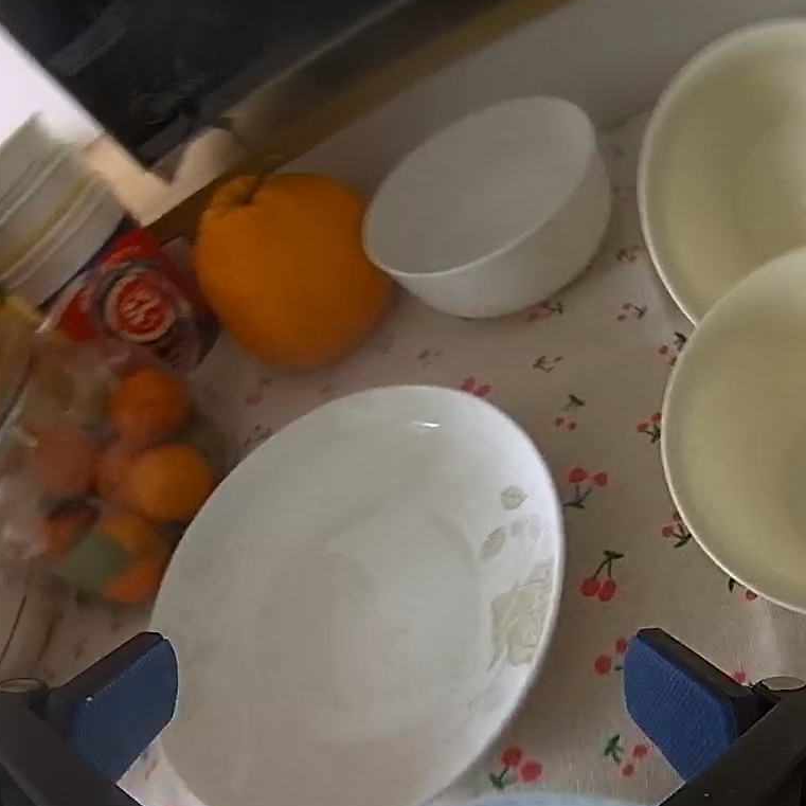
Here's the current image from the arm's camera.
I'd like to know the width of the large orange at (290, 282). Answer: 7.7 cm
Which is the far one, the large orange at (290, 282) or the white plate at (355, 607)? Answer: the large orange
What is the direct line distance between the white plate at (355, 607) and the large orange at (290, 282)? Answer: 14.6 cm
